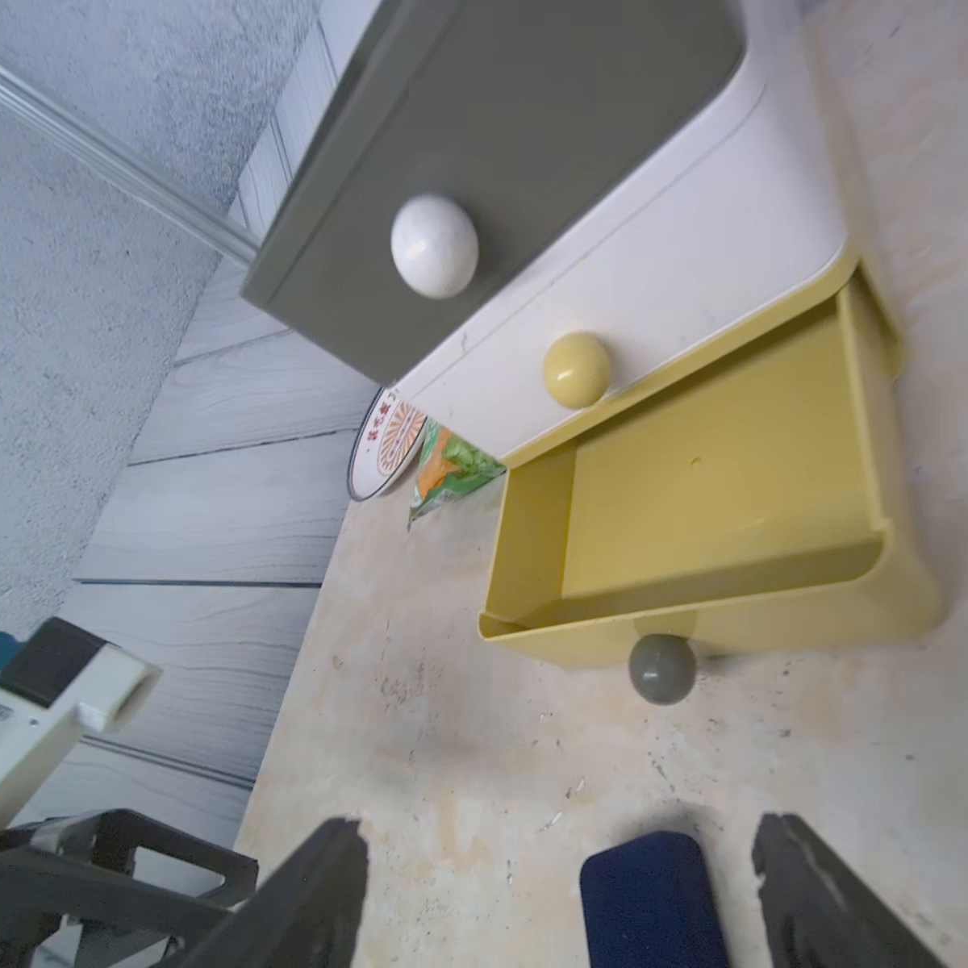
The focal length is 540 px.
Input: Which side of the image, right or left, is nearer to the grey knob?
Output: Right.
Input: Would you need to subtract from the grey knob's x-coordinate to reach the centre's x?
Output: Yes.
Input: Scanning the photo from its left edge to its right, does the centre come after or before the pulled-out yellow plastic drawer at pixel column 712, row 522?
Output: Before.
